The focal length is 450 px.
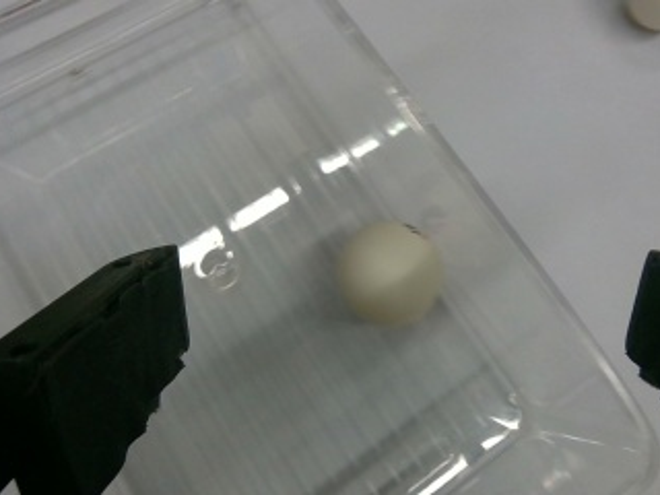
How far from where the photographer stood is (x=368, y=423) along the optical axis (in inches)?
7.24

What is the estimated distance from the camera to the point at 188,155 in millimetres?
210

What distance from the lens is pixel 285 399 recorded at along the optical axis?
0.187 m

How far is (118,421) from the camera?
2.79 inches

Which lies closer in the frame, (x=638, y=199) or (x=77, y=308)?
(x=77, y=308)

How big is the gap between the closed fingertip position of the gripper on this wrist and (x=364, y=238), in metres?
0.069

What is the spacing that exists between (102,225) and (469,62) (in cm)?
18.9

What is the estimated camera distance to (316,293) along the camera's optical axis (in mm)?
195

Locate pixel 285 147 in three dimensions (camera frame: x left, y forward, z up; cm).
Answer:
(2.0, 21.0, 4.6)

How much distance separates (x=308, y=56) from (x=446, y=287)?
0.425ft

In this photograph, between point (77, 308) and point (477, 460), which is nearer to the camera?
point (77, 308)

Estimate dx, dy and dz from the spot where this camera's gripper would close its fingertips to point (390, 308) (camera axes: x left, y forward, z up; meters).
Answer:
(-0.005, 0.062, -0.016)

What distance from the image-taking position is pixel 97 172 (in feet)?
0.687

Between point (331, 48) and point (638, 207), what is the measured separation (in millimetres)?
167

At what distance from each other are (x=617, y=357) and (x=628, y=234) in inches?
2.26

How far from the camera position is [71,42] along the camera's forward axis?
22.4cm

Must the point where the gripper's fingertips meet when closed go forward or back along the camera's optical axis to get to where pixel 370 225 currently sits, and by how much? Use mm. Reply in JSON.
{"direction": "forward", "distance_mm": 72}

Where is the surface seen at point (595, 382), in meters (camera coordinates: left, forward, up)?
(-0.115, 0.185, -0.059)

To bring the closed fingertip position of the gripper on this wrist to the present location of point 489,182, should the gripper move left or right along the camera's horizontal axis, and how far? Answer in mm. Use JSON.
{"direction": "right", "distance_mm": 56}

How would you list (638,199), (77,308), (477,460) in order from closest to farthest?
(77,308)
(477,460)
(638,199)

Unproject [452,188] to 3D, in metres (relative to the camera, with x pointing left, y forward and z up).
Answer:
(-0.057, 0.204, 0.027)

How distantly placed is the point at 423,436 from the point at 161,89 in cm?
19.6

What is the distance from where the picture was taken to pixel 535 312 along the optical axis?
19.2 centimetres

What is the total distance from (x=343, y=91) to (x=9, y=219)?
0.523 ft

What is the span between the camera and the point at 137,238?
7.97 inches

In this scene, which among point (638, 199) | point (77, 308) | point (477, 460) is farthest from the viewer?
point (638, 199)
